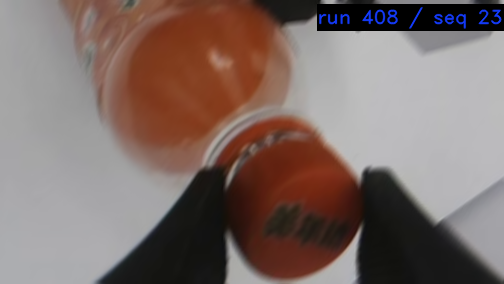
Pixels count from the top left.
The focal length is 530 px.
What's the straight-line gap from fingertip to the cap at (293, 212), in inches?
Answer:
0.6 in.
